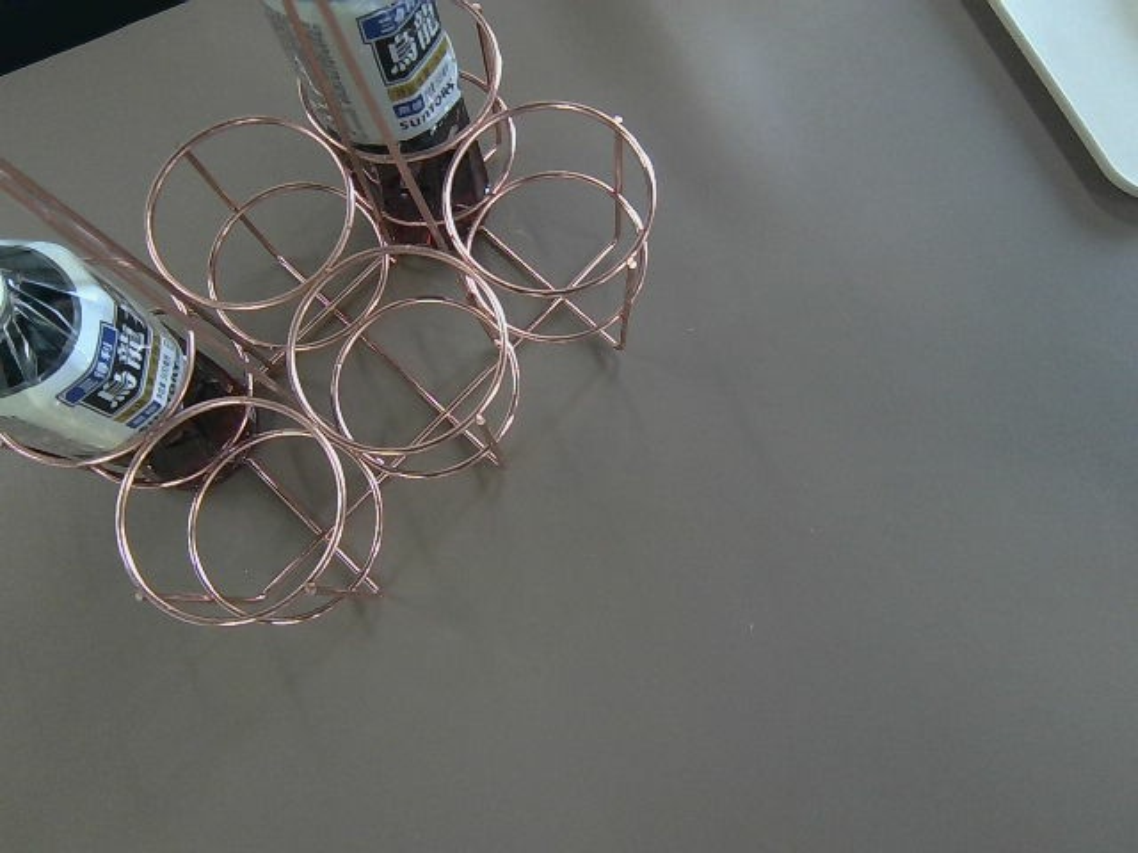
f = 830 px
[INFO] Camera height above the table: 42.0 centimetres
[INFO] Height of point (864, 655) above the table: 0.0 centimetres
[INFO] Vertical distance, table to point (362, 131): 13.0 centimetres
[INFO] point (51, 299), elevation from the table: 18.0 centimetres
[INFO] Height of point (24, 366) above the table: 17.9 centimetres
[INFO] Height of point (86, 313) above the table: 17.3 centimetres
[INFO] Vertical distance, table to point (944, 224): 0.0 centimetres
